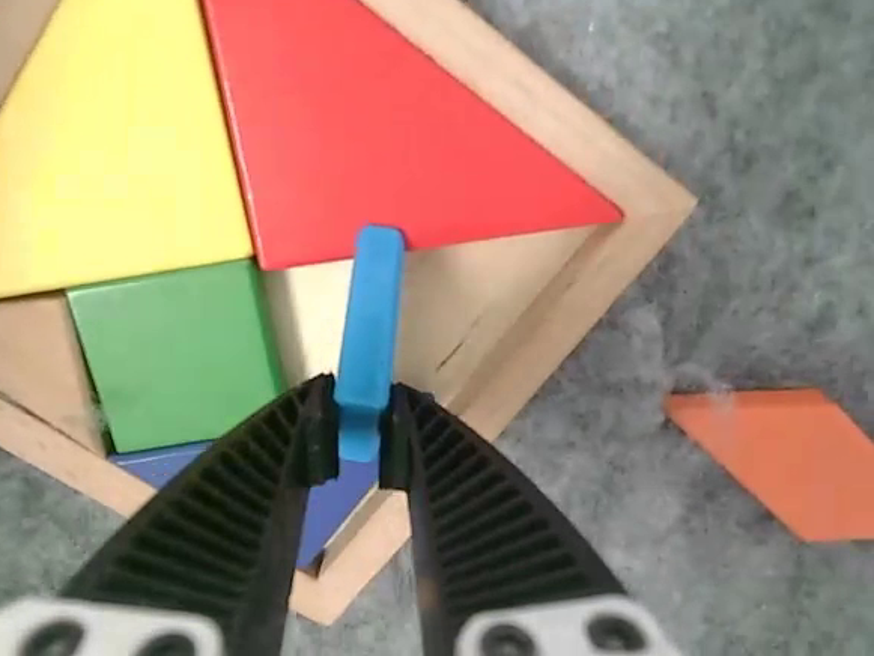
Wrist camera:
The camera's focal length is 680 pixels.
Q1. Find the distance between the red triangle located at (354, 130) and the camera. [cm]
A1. 12 cm

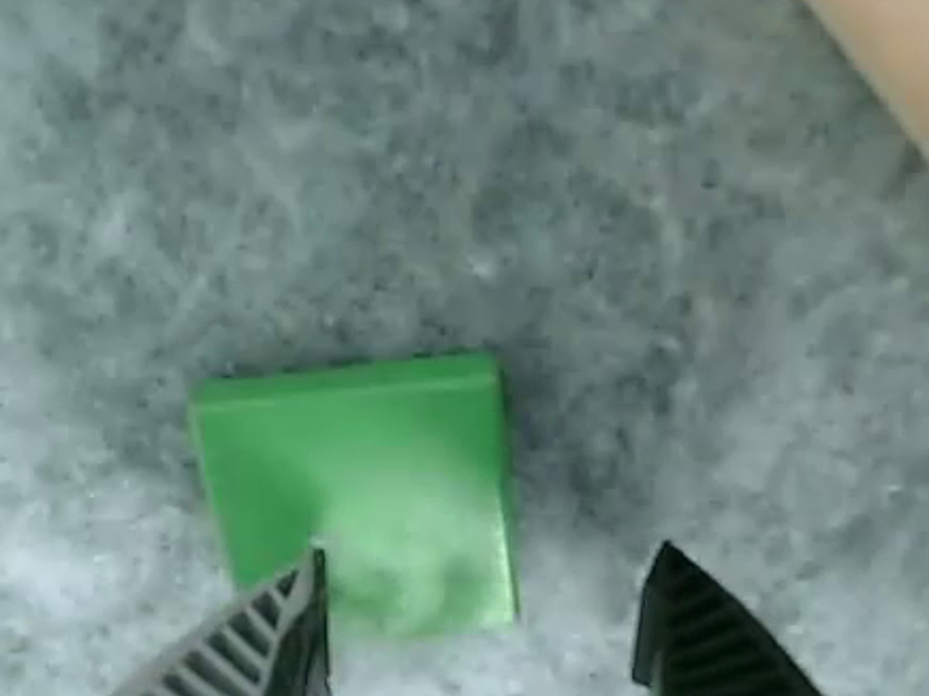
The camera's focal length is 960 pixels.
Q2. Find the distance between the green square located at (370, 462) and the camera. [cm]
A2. 12 cm

